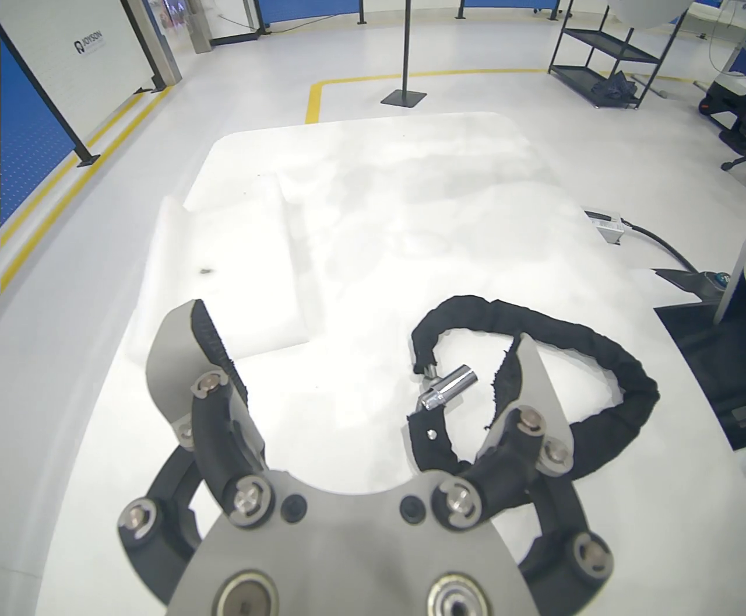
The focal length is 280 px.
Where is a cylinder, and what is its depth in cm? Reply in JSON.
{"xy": [449, 388], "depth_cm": 22.1}
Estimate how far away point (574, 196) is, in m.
1.386
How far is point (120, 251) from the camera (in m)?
1.376
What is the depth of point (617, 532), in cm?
18.7
